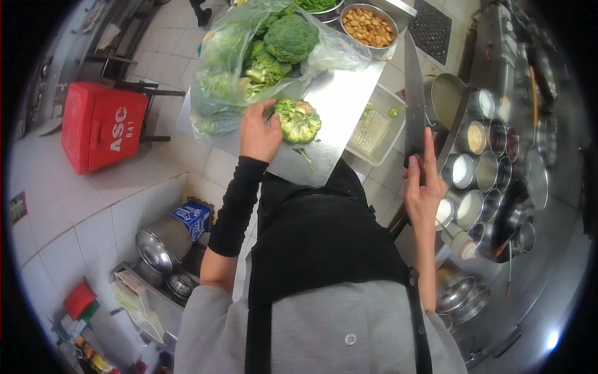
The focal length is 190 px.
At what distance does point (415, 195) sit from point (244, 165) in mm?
299

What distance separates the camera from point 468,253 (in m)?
0.42

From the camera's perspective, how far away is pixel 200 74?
0.30 metres

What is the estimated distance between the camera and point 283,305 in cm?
19.0

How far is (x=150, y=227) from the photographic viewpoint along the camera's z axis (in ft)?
3.63

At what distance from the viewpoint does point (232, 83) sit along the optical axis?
0.31 meters

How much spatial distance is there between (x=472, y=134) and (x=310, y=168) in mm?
635

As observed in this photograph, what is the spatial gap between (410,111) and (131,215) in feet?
5.22

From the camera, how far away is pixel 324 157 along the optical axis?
21.21 inches

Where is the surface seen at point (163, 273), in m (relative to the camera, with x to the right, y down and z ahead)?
(-1.057, 0.607, 1.044)

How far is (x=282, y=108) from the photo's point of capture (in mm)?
440

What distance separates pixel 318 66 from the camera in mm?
340

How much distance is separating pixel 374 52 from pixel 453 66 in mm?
1665

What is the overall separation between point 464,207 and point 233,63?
88.0cm

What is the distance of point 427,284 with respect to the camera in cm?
31.1

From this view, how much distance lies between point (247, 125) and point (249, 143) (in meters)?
0.04

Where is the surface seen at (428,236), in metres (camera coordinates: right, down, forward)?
(0.233, 0.083, 0.298)

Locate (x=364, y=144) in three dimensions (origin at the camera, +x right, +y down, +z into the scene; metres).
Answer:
(0.341, -0.271, 1.042)
